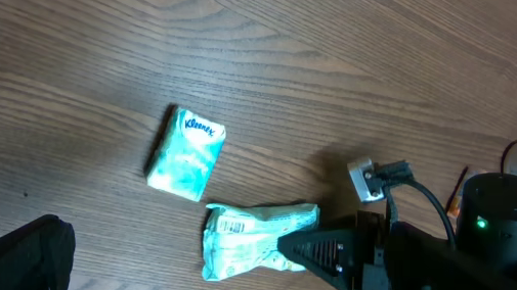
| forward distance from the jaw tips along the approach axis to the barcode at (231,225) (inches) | 6.9 |
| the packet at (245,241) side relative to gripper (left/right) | right |
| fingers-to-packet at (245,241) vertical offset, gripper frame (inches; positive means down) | 7.2 |
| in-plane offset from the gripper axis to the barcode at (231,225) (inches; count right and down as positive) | (0.3, 6.5) |
